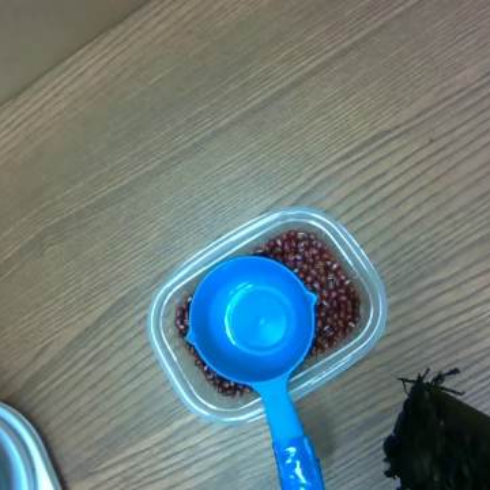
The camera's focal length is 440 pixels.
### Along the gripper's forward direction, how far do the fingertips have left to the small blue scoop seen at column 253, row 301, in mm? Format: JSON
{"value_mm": 206}

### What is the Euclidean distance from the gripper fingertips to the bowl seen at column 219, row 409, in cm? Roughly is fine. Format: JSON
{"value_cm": 23}

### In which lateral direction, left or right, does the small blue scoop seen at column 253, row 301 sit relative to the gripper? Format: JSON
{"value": "right"}

